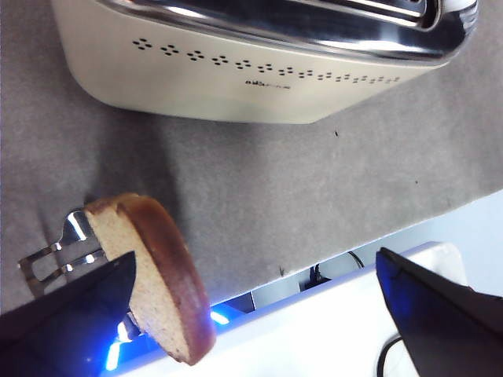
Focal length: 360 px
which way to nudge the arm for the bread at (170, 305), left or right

left

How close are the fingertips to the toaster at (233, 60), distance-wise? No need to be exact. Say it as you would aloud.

one hundred sixteen millimetres

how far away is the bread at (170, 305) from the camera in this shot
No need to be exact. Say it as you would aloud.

ninety-seven millimetres

